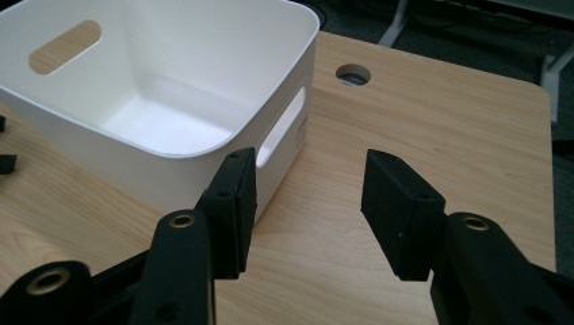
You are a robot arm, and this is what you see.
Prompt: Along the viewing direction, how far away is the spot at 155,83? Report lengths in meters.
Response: 0.400 meters

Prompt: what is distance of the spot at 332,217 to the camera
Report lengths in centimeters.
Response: 29.7 centimeters

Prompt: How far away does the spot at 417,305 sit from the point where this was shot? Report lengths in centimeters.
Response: 24.9 centimeters

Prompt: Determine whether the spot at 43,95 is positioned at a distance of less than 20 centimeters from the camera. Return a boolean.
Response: false

